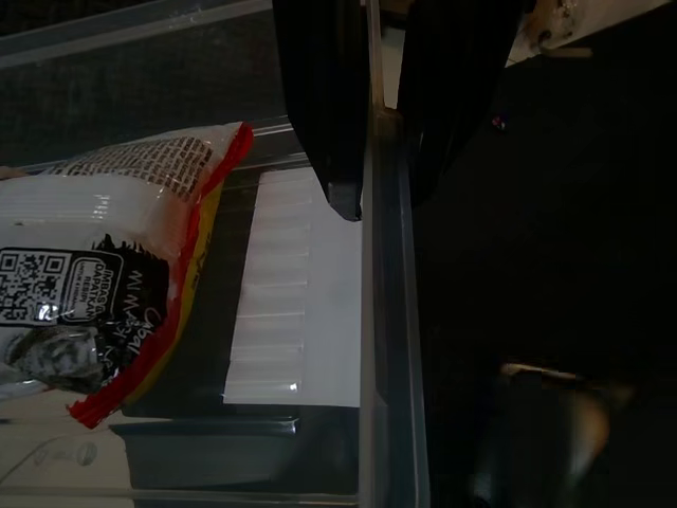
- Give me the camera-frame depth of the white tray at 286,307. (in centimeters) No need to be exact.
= 16
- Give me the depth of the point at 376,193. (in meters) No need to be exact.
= 0.08
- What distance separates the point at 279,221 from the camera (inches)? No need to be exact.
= 7
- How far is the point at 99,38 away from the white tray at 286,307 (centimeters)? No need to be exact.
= 14
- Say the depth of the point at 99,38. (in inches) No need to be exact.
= 7
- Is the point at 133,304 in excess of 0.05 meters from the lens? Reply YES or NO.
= YES
